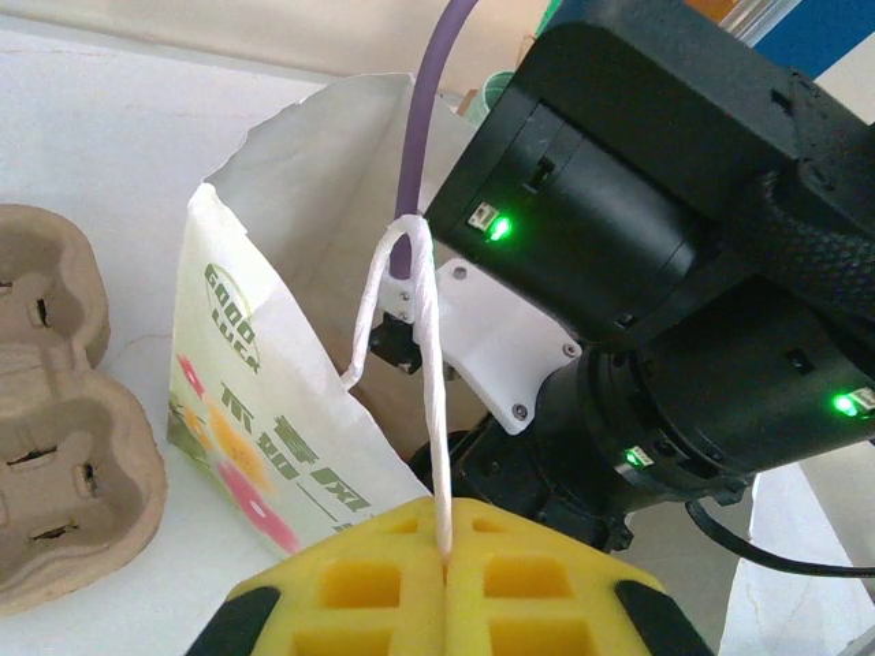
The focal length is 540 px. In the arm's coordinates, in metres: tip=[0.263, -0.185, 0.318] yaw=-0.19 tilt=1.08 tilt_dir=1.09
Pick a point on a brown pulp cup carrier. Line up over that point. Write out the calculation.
Brown pulp cup carrier: at (48, 412)
Spot straight below the gripper: (216, 625)
Gap right in the picture ≈ -0.110 m
Gap up in the picture ≈ 0.091 m
Picture right, in the arm's axes = (cos(yaw), sin(yaw)) = (cos(-0.19), sin(-0.19)) = (0.982, -0.189)
Picture up, in the arm's axes = (-sin(yaw), cos(yaw)) = (0.189, 0.982)
Move = gap right × picture right + gap up × picture up = -0.110 × (0.982, -0.189) + 0.091 × (0.189, 0.982) = (-0.091, 0.110) m
Goal = tip + move = (0.263, -0.185) + (-0.091, 0.110) = (0.172, -0.075) m
Length of the move = √((-0.091)² + 0.110²) = 0.143 m
Already lined up (within 0.02 m)? 0.143 ≥ 0.02, so no
